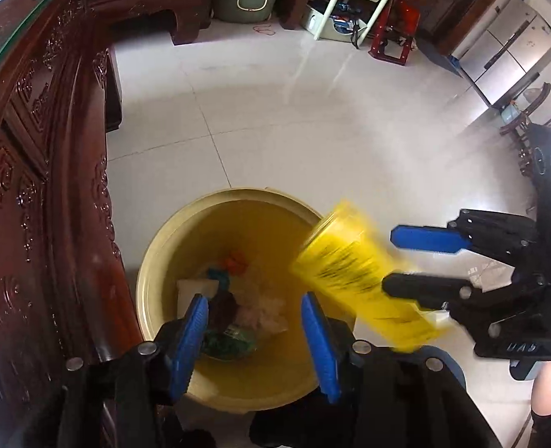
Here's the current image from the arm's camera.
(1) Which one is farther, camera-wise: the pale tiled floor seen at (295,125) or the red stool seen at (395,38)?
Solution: red stool
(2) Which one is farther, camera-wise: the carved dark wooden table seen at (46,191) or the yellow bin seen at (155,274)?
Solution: yellow bin
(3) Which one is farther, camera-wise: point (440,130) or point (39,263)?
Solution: point (440,130)
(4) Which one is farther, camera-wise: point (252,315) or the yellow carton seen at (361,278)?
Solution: point (252,315)
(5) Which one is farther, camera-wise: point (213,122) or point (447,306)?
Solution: point (213,122)
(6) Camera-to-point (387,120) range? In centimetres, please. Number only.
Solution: 99.2
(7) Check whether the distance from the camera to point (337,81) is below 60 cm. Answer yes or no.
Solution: no
